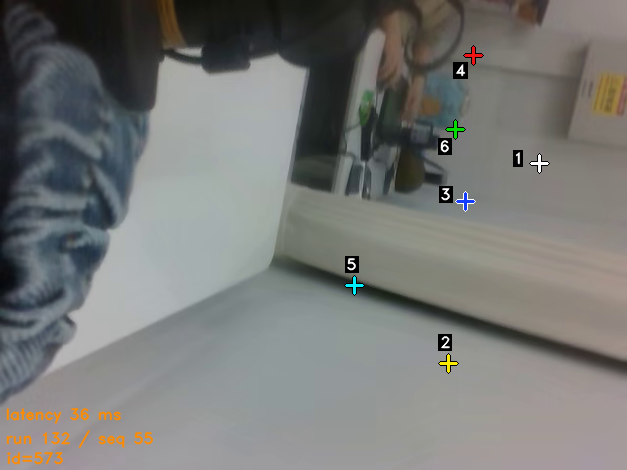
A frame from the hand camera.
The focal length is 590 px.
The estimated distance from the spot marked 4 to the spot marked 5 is 2.7 m.
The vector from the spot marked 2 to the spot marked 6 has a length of 2.9 m.
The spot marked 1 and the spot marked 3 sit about 0.5 m from each other.
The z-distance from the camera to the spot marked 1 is 3.5 m.
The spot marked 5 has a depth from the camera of 1.2 m.
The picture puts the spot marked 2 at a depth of 0.9 m.
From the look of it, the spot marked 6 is 3.6 m from the camera.
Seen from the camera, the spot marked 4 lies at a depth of 3.5 m.
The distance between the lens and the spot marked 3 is 3.6 m.
